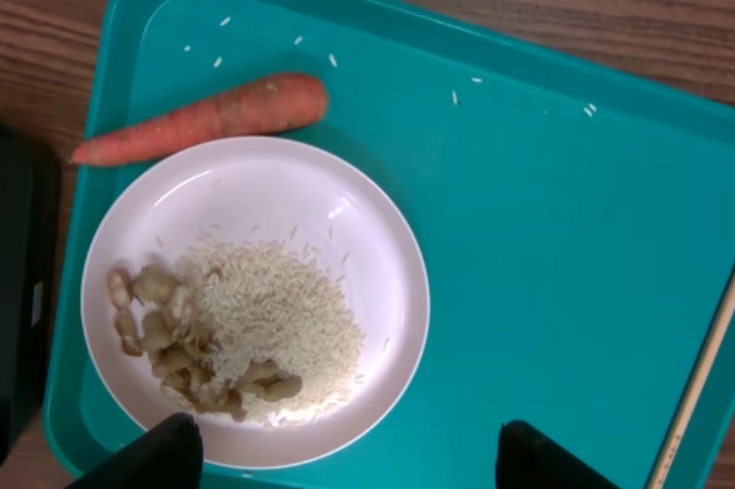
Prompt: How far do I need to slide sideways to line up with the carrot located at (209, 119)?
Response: Left 6.8 centimetres.

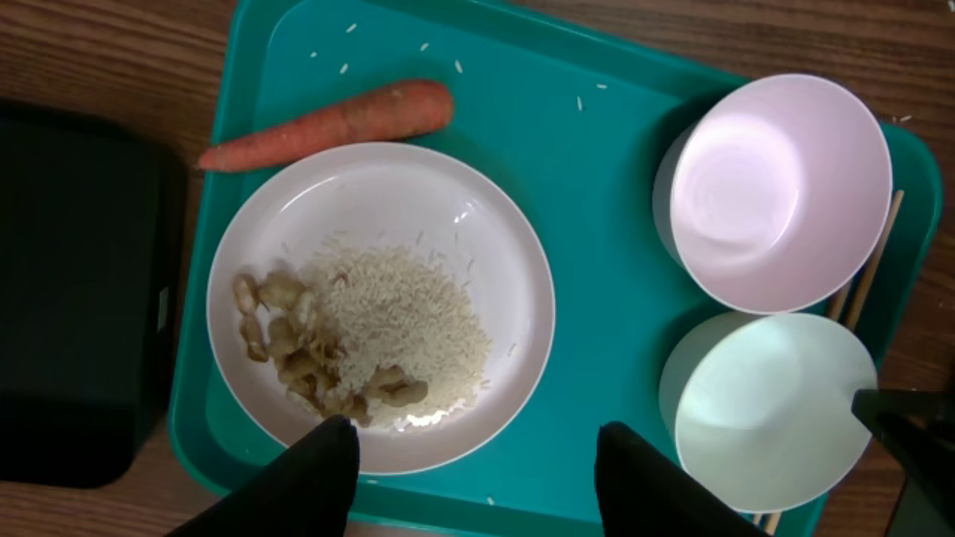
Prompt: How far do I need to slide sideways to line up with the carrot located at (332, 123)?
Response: Left 7.1 centimetres.

